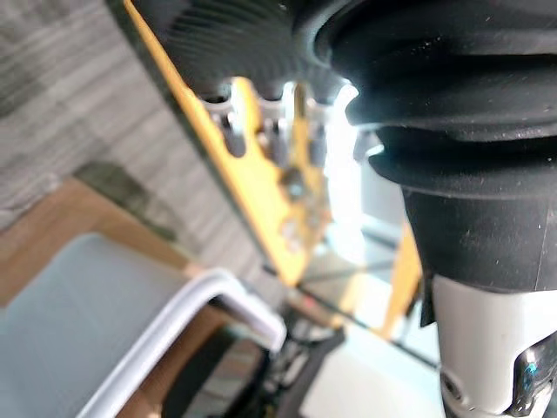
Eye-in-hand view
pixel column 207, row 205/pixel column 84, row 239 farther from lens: pixel column 207, row 205
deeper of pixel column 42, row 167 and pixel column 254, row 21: pixel column 42, row 167
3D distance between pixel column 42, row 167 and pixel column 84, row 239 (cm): 20.6
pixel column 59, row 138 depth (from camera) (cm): 52.1
